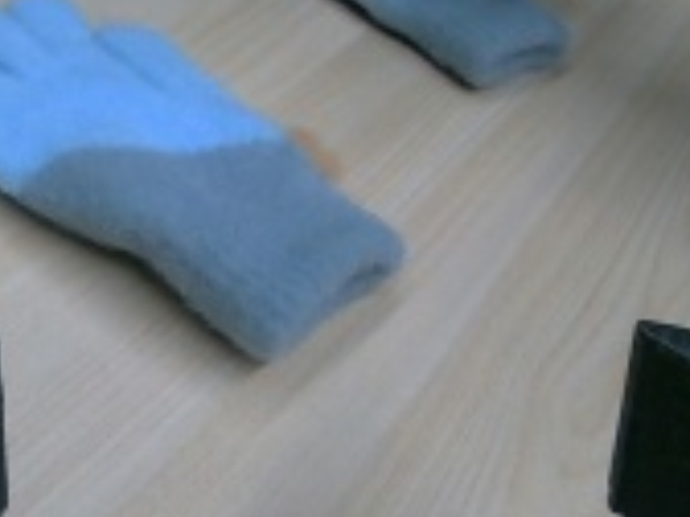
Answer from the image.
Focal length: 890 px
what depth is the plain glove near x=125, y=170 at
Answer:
Roughly 19.0 cm from the viewpoint.
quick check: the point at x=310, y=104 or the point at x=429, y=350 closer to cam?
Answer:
It's the point at x=429, y=350.
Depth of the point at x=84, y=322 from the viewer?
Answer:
Roughly 17.8 cm from the viewpoint.
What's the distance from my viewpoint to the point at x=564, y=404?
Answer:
21.3 cm.
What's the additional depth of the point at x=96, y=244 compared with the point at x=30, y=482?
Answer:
Looks like 4.4 cm.
